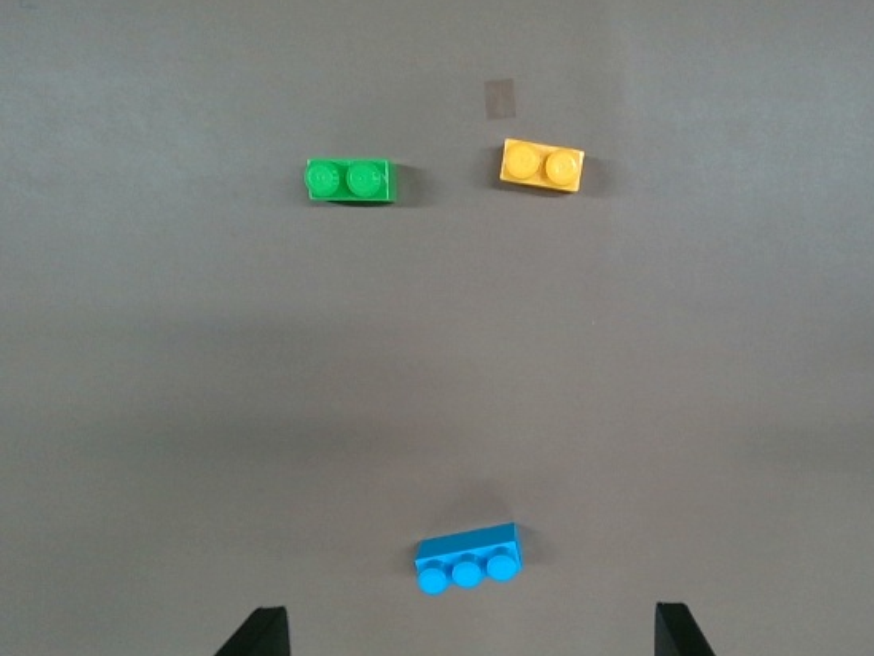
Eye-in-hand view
Question: Would a person facing the camera see the yellow block at 535,164 to the right of the green two-stud brick at 341,180?
Answer: No.

Question: In pixel coordinates, is x of the green two-stud brick at 341,180 minus x of the yellow block at 535,164 negative or positive?
Answer: Negative.

